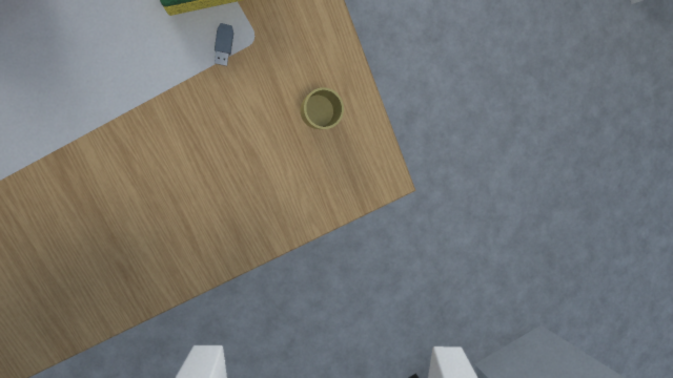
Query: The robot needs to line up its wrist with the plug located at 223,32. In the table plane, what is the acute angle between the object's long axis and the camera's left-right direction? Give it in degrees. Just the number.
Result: 80
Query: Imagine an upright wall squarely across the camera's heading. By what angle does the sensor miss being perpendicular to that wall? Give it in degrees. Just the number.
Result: 15
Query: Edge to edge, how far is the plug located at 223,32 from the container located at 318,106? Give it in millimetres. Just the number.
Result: 81
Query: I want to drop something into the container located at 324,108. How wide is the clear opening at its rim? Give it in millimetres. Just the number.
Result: 35
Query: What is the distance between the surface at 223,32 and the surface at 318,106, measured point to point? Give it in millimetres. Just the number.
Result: 115
